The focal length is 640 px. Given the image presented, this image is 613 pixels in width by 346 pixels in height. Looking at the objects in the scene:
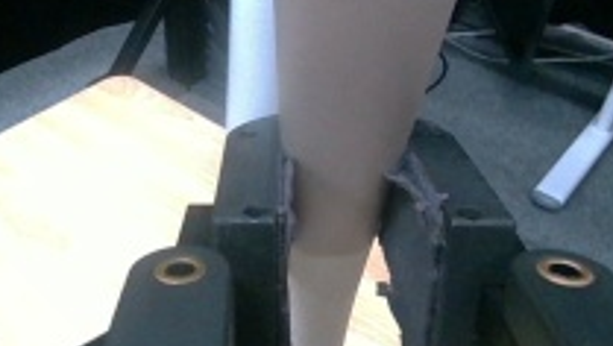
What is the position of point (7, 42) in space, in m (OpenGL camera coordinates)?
(-0.703, 0.307, -1.447)

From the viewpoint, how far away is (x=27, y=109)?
1.47 metres

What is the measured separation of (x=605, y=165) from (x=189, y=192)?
4.320 feet

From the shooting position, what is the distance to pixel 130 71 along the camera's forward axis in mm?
1567

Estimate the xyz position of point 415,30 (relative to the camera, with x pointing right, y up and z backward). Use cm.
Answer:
(1.2, 1.6, -7.3)

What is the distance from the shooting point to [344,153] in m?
0.09

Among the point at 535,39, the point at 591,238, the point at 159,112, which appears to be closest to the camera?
the point at 159,112

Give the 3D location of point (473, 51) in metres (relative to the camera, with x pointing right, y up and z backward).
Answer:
(0.507, 0.372, -1.957)

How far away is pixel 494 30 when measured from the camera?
6.472 ft

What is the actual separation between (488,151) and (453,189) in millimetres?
1575

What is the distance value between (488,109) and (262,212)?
172.8 centimetres

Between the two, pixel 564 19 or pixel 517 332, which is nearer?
pixel 517 332

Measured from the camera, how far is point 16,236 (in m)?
0.50

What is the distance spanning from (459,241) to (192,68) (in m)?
1.64

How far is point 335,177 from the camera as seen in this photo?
0.09 metres

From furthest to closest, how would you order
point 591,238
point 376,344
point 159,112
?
point 591,238 → point 159,112 → point 376,344

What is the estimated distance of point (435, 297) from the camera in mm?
79

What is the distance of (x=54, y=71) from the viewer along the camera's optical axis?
159.6 cm

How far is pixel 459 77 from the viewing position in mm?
1839

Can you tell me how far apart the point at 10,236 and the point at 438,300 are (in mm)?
489

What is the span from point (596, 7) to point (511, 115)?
501 mm

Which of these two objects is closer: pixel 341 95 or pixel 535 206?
pixel 341 95

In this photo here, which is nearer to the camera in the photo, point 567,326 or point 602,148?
point 567,326
